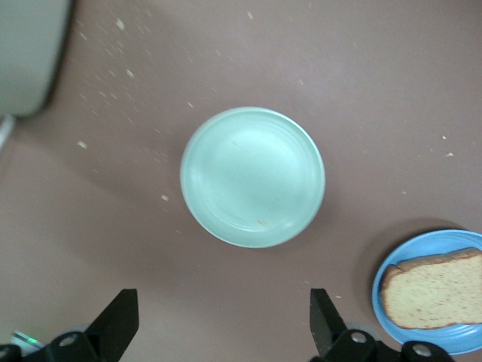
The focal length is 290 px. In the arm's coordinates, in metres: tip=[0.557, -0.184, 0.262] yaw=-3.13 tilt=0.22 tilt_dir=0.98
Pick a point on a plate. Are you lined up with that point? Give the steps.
Plate: pixel (453, 240)
Going straight down, the gripper lands at: (259, 177)
Gap right in the picture ≈ 0.269 m
Gap up in the picture ≈ -0.086 m
Picture right, in the arm's axes = (cos(yaw), sin(yaw)) = (cos(-3.13), sin(-3.13)) = (-1.000, -0.012)
Picture up, in the arm's axes = (-sin(yaw), cos(yaw)) = (0.012, -1.000)
Move = gap right × picture right + gap up × picture up = 0.269 × (-1.000, -0.012) + (-0.086) × (0.012, -1.000) = (-0.270, 0.083) m
Goal = tip + move = (0.557, -0.184) + (-0.270, 0.083) = (0.287, -0.101) m
Length of the move = √((-0.270)² + 0.083²) = 0.282 m
Lined up (within 0.02 m)? 0.282 ≥ 0.02, so no
